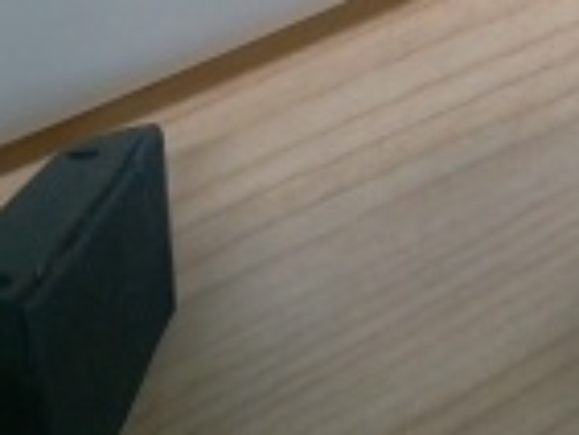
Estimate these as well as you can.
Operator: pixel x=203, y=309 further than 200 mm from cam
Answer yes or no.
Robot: No
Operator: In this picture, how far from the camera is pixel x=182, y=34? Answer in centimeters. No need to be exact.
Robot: Roughly 10 cm.
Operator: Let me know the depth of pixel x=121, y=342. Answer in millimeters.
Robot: It's 81 mm away.
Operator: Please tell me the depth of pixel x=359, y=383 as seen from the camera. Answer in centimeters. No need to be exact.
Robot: About 10 cm from the camera.
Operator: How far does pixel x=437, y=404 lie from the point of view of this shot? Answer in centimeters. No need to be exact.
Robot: It's about 10 cm away.
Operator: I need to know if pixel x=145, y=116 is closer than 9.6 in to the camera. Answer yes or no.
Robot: Yes
